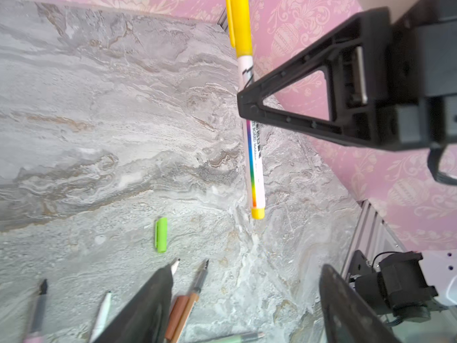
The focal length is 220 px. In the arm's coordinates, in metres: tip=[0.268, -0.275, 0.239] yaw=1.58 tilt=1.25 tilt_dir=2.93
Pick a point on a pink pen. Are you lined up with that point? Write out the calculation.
Pink pen: pixel (34, 336)
Going straight down, the gripper lands at: (124, 328)
Offset right in the picture ≈ -0.073 m
Offset up in the picture ≈ -0.008 m
Picture right, in the arm's axes = (cos(yaw), sin(yaw)) = (cos(1.58), sin(1.58)) = (-0.009, 1.000)
Picture up, in the arm's axes = (-sin(yaw), cos(yaw)) = (-1.000, -0.009)
Move = offset right × picture right + offset up × picture up = -0.073 × (-0.009, 1.000) + (-0.008) × (-1.000, -0.009) = (0.009, -0.073) m
New position = tip + move = (0.268, -0.275) + (0.009, -0.073) = (0.277, -0.348) m
Distance to move = √(0.009² + (-0.073)²) = 0.074 m
Lined up (within 0.02 m)? 0.074 ≥ 0.02, so no
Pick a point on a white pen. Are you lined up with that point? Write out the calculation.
White pen: pixel (103, 313)
Going straight down, the gripper lands at: (124, 328)
Offset right in the picture ≈ -0.024 m
Offset up in the picture ≈ 0.010 m
Picture right, in the arm's axes = (cos(yaw), sin(yaw)) = (cos(1.58), sin(1.58)) = (-0.009, 1.000)
Picture up, in the arm's axes = (-sin(yaw), cos(yaw)) = (-1.000, -0.009)
Move = offset right × picture right + offset up × picture up = -0.024 × (-0.009, 1.000) + 0.010 × (-1.000, -0.009) = (-0.010, -0.024) m
New position = tip + move = (0.268, -0.275) + (-0.010, -0.024) = (0.258, -0.299) m
Distance to move = √((-0.010)² + (-0.024)²) = 0.026 m
Lined up (within 0.02 m)? 0.026 ≥ 0.02, so no
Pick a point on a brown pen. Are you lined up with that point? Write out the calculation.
Brown pen: pixel (194, 296)
Going straight down, the gripper lands at: (124, 328)
Offset right in the picture ≈ 0.069 m
Offset up in the picture ≈ 0.031 m
Picture right, in the arm's axes = (cos(yaw), sin(yaw)) = (cos(1.58), sin(1.58)) = (-0.009, 1.000)
Picture up, in the arm's axes = (-sin(yaw), cos(yaw)) = (-1.000, -0.009)
Move = offset right × picture right + offset up × picture up = 0.069 × (-0.009, 1.000) + 0.031 × (-1.000, -0.009) = (-0.032, 0.069) m
New position = tip + move = (0.268, -0.275) + (-0.032, 0.069) = (0.236, -0.206) m
Distance to move = √((-0.032)² + 0.069²) = 0.076 m
Lined up (within 0.02 m)? 0.076 ≥ 0.02, so no
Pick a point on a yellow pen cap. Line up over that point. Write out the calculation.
Yellow pen cap: pixel (240, 22)
Going straight down, the gripper lands at: (124, 328)
Offset right in the picture ≈ -0.027 m (measured in the arm's xy plane; from this camera angle, the point appears right of the landing spot)
Offset up in the picture ≈ 0.125 m
Picture right, in the arm's axes = (cos(yaw), sin(yaw)) = (cos(1.58), sin(1.58)) = (-0.009, 1.000)
Picture up, in the arm's axes = (-sin(yaw), cos(yaw)) = (-1.000, -0.009)
Move = offset right × picture right + offset up × picture up = -0.027 × (-0.009, 1.000) + 0.125 × (-1.000, -0.009) = (-0.125, -0.028) m
New position = tip + move = (0.268, -0.275) + (-0.125, -0.028) = (0.143, -0.303) m
Distance to move = √((-0.125)² + (-0.028)²) = 0.128 m
Lined up already (within 0.02 m)? 0.128 ≥ 0.02, so no
